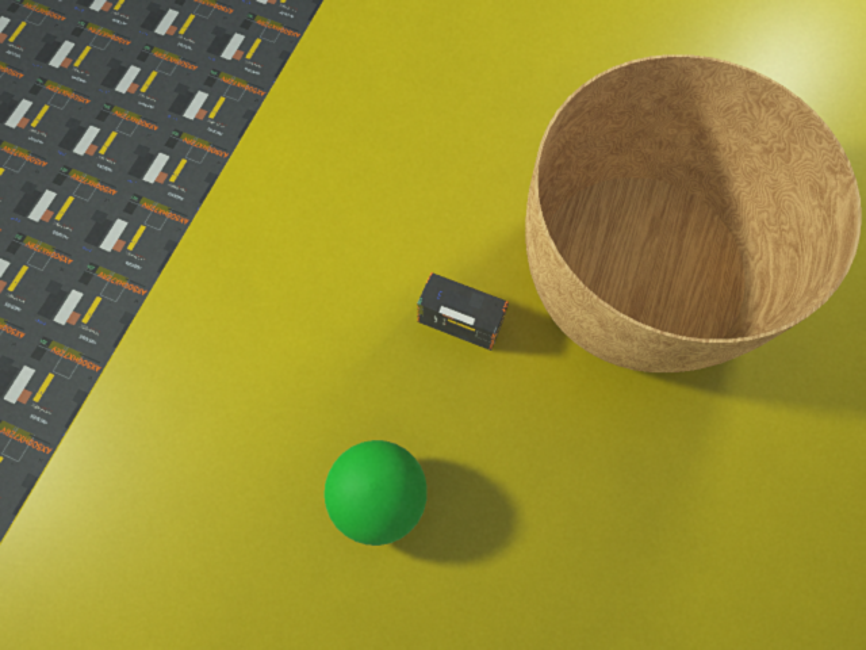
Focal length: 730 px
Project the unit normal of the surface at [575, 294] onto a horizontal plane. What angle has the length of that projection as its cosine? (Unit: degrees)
1 deg
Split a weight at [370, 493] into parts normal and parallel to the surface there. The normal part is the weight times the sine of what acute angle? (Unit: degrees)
82 deg
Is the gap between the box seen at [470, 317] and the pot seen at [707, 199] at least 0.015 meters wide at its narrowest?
yes
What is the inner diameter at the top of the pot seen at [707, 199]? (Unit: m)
0.194 meters
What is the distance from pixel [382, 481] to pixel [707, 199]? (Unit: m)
0.340 meters
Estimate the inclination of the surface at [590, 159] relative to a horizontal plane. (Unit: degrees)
75 deg
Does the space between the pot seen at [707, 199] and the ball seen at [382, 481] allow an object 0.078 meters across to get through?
yes
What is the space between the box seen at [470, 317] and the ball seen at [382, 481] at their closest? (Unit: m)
0.095 meters
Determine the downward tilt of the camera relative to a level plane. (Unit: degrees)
71 deg
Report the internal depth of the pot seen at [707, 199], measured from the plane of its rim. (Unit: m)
0.122 meters
